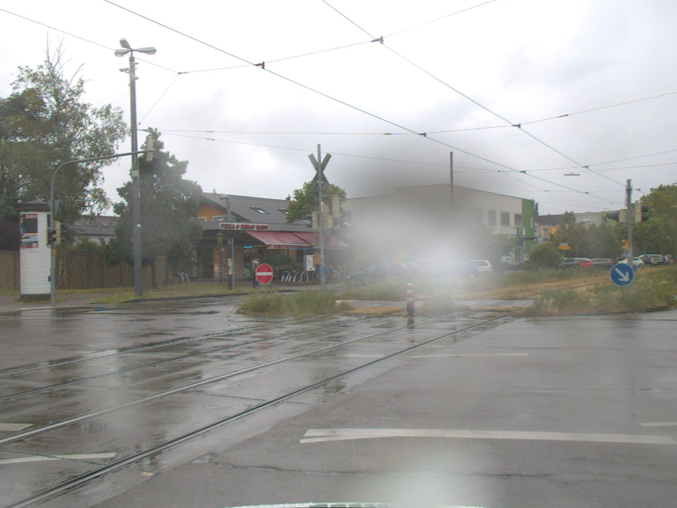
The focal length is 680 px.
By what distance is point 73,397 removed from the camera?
8055mm

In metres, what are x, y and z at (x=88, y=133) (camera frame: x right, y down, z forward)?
(-14.55, -6.66, 39.51)

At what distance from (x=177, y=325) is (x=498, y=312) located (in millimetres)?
8778

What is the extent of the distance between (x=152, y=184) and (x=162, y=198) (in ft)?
3.20

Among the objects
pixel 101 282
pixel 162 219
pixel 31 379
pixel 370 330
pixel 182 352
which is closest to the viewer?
pixel 31 379

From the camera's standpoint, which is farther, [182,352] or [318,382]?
[182,352]

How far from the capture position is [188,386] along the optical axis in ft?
27.8

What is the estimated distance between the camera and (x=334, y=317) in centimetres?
2033

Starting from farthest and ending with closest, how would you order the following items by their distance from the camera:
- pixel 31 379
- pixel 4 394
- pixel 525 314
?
pixel 525 314, pixel 31 379, pixel 4 394

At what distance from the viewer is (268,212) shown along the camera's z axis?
20.8 metres

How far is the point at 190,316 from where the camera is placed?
1858cm

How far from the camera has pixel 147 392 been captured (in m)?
8.12

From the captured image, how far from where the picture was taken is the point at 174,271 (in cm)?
4171

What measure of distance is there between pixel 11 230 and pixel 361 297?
41244 millimetres

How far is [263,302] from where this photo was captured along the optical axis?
63.9 feet

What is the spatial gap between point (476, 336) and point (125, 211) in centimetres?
3061

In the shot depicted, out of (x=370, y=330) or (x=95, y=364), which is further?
(x=370, y=330)

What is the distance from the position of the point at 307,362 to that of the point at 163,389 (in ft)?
7.81

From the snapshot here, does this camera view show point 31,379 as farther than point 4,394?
Yes

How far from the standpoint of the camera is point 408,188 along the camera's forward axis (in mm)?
77682

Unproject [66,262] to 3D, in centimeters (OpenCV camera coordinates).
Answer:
(-1546, 46, 3856)

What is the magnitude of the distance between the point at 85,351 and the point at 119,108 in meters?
30.7

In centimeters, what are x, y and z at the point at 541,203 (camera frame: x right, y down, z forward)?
(560, -132, 1892)
